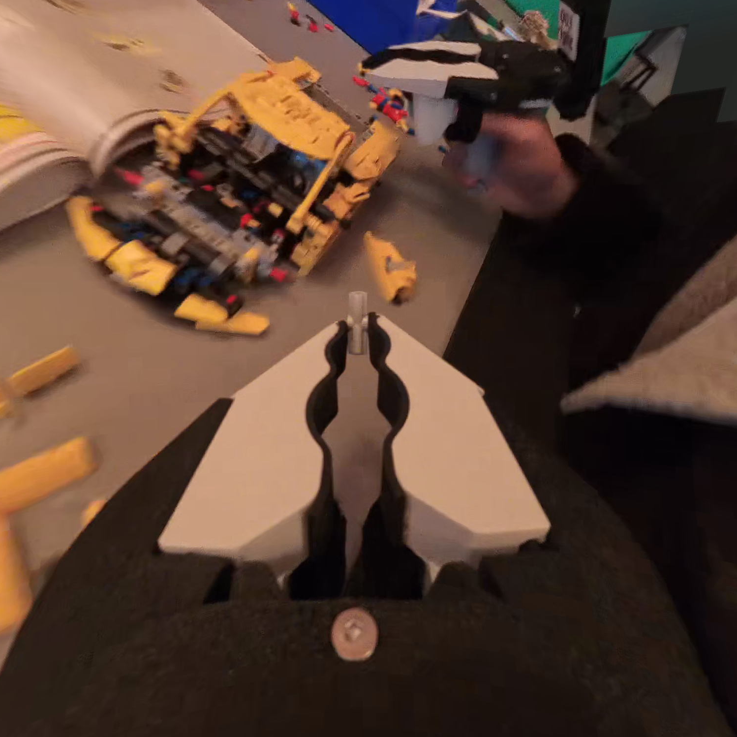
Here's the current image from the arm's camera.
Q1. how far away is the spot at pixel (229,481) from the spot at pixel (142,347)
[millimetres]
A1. 158 millimetres.

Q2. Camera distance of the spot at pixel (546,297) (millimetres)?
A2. 377 millimetres.

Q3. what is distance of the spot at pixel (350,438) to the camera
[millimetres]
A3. 235 millimetres.

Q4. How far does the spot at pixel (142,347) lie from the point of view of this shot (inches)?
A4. 7.9 inches.

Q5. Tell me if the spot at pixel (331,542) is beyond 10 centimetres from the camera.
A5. Yes.

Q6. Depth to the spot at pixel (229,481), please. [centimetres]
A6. 7.4 centimetres.

